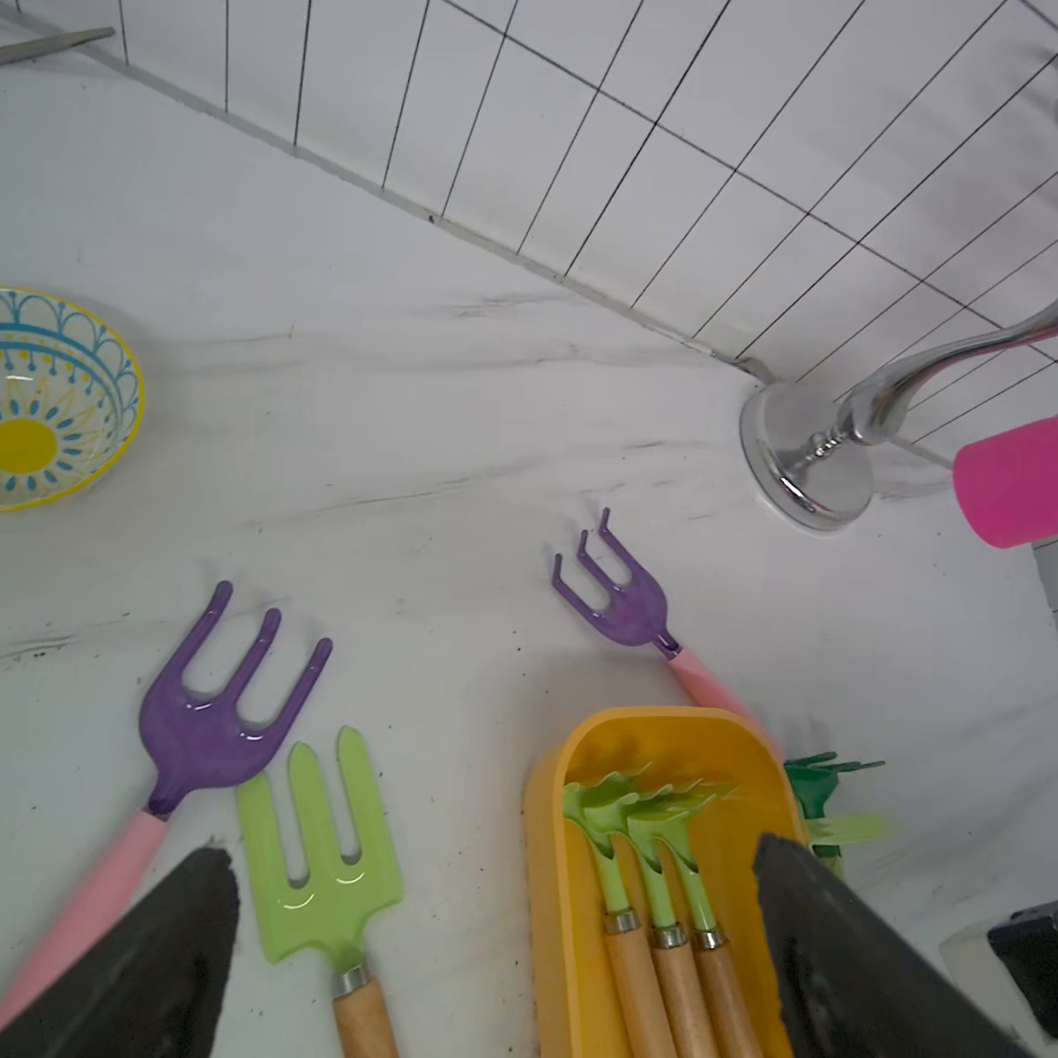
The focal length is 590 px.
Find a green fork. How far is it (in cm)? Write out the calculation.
Pixel: (314, 912)
Endpoints: (256, 915), (402, 886)
Size in the image = sqrt((402 - 256)**2 + (915 - 886)**2) = 149 px
Physical size ~ 7.4 cm
Depth = focal length * physical size / size in the image = 590 * 7.4 / 149 = 29.3 cm
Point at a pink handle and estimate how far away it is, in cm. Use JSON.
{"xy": [102, 897], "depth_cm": 27.1}
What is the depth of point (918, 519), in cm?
63.7
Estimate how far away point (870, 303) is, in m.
0.56
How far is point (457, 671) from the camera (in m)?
0.38
